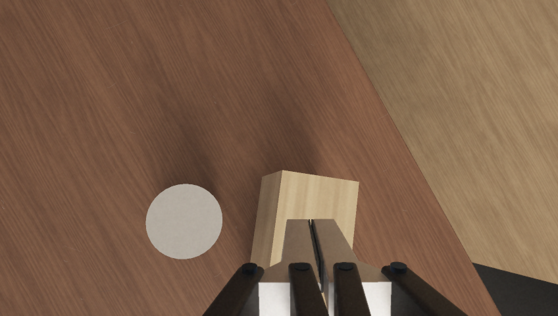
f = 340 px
What is the current distance between the fingertips and the cylinder? Roughly is fine. Say it as you would aloud. -> Ten centimetres.
What is the separation between the fingertips and pixel (25, 25)? Roughly is fine. Say it as you would aloud. -> Twenty-eight centimetres.
What's the distance to pixel (126, 54) from the camera position? Roughly is fine. Say it as you would aloud. -> Twenty-nine centimetres.
Lateral shift needed to align the end effector with pixel (126, 54)? Roughly is fine. Say it as you would aloud. -> Fifteen centimetres to the left.
Say how the jaws should travel, in their own frame, to arrive at pixel (125, 0). Roughly is fine. Say it as you would aloud. -> Fifteen centimetres to the left; fourteen centimetres up; sixteen centimetres forward.
